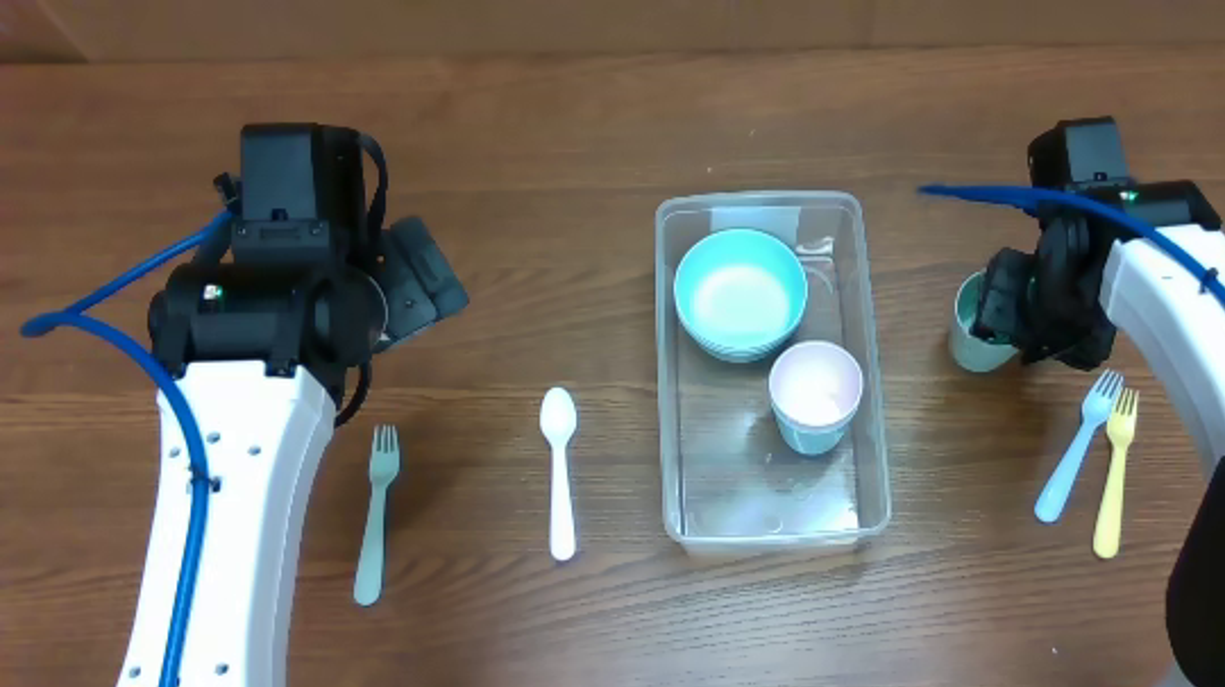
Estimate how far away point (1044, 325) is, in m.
0.766
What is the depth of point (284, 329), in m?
0.464
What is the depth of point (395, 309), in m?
0.657
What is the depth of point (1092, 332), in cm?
79.3
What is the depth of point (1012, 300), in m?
0.798
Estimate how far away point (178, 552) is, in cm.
42.2
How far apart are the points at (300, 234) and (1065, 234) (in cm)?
43.5
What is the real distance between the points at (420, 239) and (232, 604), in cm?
32.6
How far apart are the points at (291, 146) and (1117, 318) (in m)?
0.466
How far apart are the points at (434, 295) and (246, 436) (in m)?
0.251
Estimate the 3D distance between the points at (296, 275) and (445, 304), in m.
0.205
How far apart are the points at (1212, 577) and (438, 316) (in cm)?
46.9
